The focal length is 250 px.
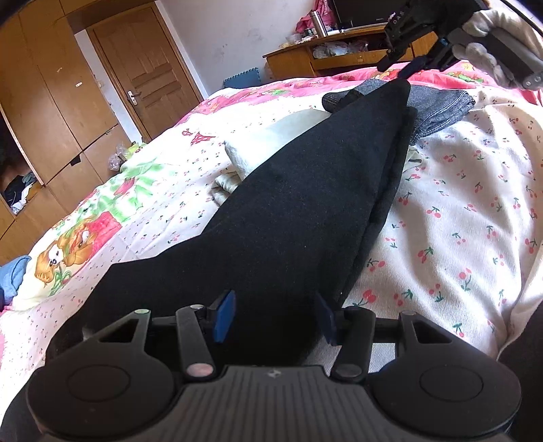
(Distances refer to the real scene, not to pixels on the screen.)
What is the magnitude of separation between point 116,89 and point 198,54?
3.446 ft

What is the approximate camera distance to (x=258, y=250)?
175 millimetres

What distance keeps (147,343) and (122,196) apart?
63.6 centimetres

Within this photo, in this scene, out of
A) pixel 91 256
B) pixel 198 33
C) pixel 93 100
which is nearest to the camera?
pixel 91 256

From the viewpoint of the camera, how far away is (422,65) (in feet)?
0.75

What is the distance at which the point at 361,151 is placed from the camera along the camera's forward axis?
21.2cm

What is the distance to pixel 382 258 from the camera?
7.06 inches

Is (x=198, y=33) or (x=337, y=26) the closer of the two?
(x=337, y=26)

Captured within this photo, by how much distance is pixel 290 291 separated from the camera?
0.513 feet

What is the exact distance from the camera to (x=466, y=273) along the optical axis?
14.2 cm

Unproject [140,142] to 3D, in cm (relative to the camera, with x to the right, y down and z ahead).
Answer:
(-147.0, -104.5, 240.9)

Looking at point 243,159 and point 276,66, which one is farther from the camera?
point 276,66

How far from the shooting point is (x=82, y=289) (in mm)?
302

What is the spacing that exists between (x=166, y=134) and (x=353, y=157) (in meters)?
0.99

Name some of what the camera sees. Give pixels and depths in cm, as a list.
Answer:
- black pants (305, 204): 19.3 cm
- bedcover (475, 204): 17.7 cm

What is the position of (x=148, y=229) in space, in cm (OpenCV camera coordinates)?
(-20.1, -1.1, 37.5)

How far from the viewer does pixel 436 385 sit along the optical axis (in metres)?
0.05

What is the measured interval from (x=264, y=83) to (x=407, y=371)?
2.52 meters
